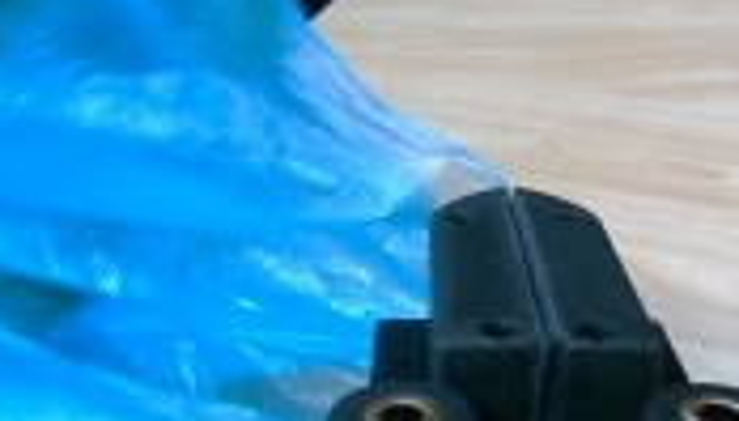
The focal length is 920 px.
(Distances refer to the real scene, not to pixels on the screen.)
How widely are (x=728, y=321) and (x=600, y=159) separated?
0.13 metres

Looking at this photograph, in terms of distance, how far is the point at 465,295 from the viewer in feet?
0.29

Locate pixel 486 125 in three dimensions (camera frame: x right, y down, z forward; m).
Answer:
(0.067, -0.048, 0.524)

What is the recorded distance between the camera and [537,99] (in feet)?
1.71

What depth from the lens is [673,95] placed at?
46.7 centimetres

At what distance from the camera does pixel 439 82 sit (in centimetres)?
58.6

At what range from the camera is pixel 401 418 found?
0.08 meters

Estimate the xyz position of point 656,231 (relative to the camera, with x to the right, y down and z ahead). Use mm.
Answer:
(127, 9, 401)

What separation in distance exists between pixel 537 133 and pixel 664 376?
42.4 centimetres

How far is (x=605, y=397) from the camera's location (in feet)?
0.26

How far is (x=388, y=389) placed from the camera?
0.08m

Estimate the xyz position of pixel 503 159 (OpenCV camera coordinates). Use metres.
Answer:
(0.073, -0.027, 0.494)

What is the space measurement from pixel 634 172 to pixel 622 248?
50mm

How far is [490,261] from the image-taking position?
97 millimetres

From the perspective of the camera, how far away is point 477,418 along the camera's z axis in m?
0.08

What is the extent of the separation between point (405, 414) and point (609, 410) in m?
0.02
